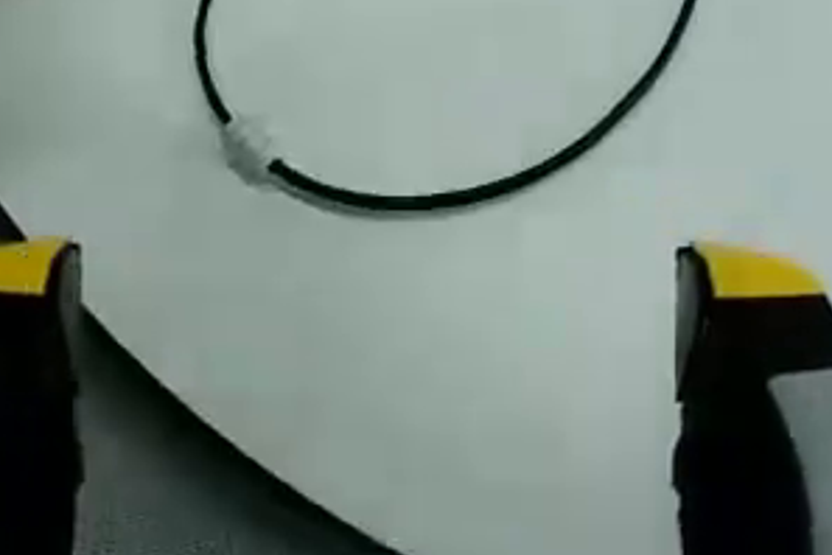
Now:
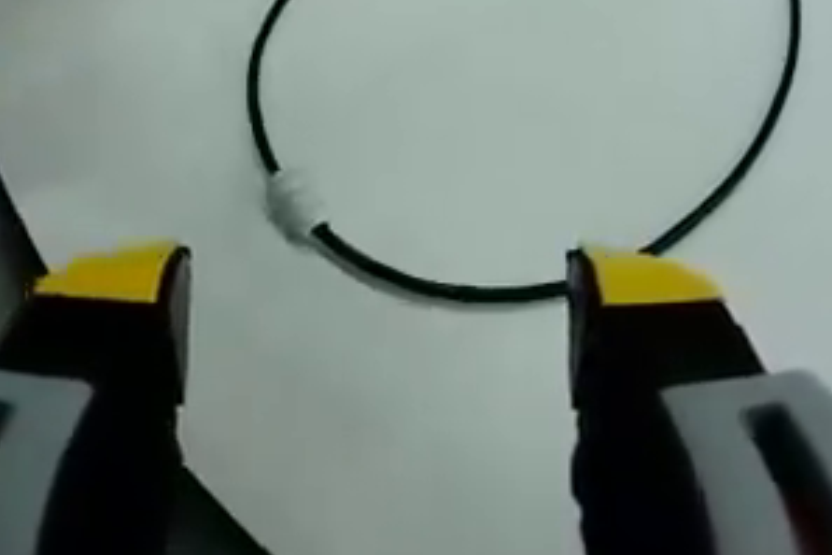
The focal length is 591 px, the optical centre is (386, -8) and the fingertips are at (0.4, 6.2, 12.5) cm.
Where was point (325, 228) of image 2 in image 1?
[280, 163]
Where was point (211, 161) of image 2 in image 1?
[168, 122]
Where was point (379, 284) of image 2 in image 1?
[337, 207]
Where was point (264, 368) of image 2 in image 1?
[239, 301]
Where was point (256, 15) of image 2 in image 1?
out of view
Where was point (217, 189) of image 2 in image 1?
[175, 146]
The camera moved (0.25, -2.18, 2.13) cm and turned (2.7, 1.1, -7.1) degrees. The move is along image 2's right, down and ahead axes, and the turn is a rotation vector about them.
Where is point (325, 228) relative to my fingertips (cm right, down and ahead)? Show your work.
In image 1: (280, 163)
Lens distortion: too large to triangulate
Depth ≈ 24.3 cm
Right of the camera ≈ -2.7 cm
Down from the camera ≈ 10.3 cm
Offset = (right, down, depth) - fingertips = (-2.7, 10.3, 24.3) - (0.4, 6.2, 12.5) = (-3.1, 4.1, 11.8) cm
Is that point where the fingertips would close? no
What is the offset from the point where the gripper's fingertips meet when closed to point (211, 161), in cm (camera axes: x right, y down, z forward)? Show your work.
In image 1: (168, 122)
Lens distortion: too large to triangulate
Depth ≈ 28.3 cm
Right of the camera ≈ -8.9 cm
Down from the camera ≈ 8.6 cm
Offset = (right, down, depth) - fingertips = (-8.9, 8.6, 28.3) - (0.4, 6.2, 12.5) = (-9.3, 2.4, 15.8) cm
Is that point where the fingertips would close? no
